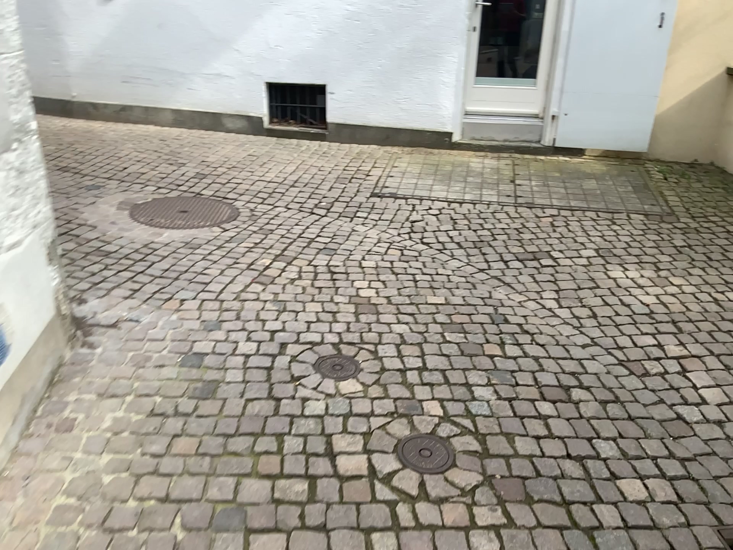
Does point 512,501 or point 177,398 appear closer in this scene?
point 512,501

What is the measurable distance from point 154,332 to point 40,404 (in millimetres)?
607

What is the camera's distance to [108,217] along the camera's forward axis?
4102 mm

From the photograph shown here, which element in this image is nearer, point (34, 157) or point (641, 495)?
point (641, 495)

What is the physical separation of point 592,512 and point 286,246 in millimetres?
2388

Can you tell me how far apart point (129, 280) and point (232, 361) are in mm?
982

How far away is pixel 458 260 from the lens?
3652 mm

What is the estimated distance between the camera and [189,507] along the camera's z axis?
180cm

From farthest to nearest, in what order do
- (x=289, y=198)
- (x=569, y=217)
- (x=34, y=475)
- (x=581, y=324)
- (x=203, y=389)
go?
(x=289, y=198) → (x=569, y=217) → (x=581, y=324) → (x=203, y=389) → (x=34, y=475)

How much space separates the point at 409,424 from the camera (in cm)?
221

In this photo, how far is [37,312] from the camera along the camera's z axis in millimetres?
2225

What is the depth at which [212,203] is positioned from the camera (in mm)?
4500

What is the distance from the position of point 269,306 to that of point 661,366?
1.81 meters

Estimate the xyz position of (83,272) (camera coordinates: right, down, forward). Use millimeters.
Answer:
(-1469, -17, 3230)

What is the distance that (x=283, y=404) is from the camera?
2.29 meters

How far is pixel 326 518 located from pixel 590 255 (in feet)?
8.54

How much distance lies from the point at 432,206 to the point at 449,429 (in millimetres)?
2609

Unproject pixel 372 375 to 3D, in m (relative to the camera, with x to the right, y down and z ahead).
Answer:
(0.05, 0.41, 2.49)

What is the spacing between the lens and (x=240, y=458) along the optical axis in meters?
2.01

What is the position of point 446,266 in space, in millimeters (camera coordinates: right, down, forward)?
(506, -52, 3572)

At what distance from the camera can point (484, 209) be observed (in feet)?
14.8

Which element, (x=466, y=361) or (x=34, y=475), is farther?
(x=466, y=361)

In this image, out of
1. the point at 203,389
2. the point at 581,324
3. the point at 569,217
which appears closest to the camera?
the point at 203,389
